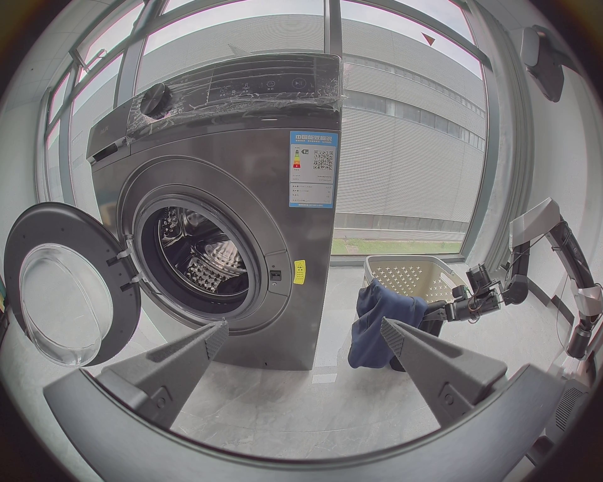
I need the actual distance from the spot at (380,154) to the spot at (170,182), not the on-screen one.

107.7cm

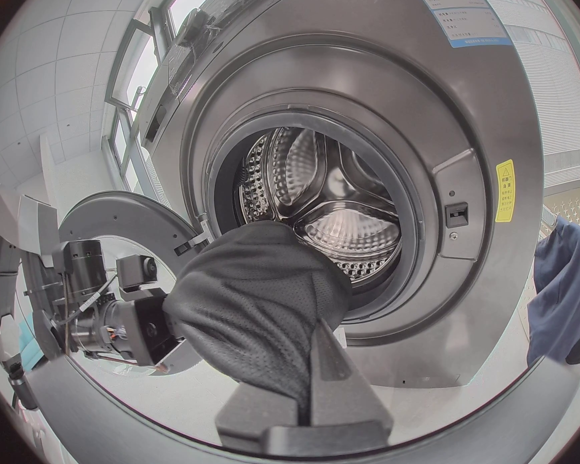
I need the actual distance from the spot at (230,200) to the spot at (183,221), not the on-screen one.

10.6cm

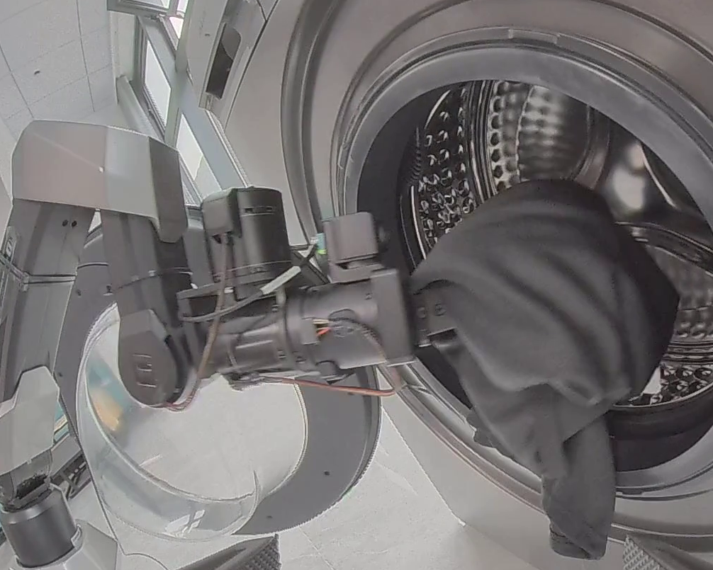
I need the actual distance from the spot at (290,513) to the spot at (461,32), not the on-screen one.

53.4cm

